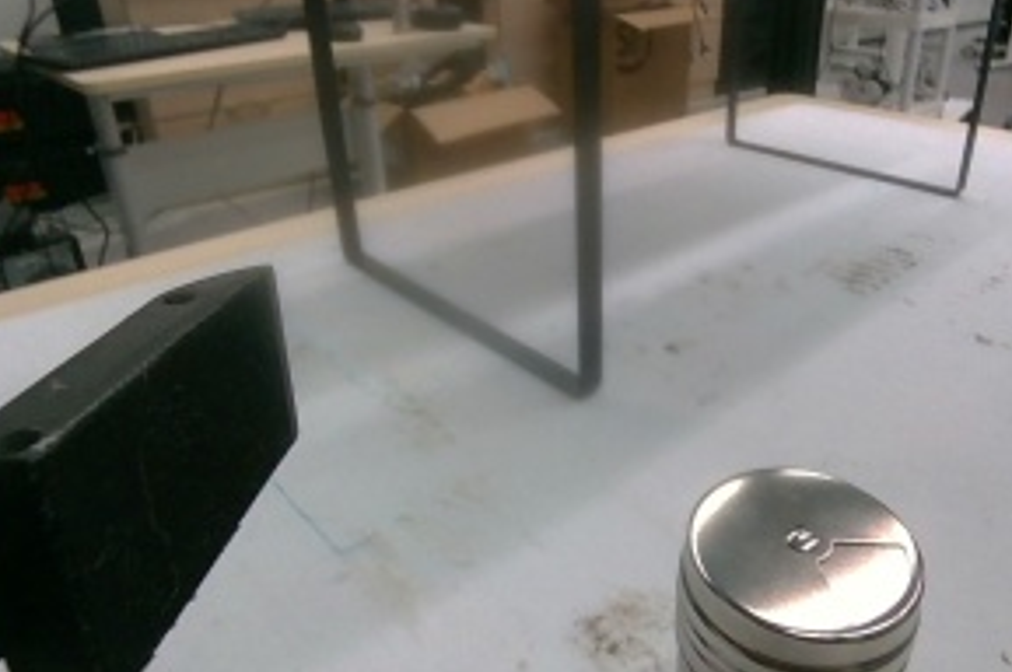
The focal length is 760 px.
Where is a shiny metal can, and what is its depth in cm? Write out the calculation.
Location: (800, 561)
Endpoints: (681, 577), (922, 577)
Apparent size = 922 - 681 = 241 px
Real size ≈ 4.0 cm
Depth = focal length × real size / apparent size = 760 × 4.0 / 241 = 12.6 cm
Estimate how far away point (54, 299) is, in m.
0.395
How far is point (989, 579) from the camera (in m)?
0.225
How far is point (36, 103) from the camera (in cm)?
227.9
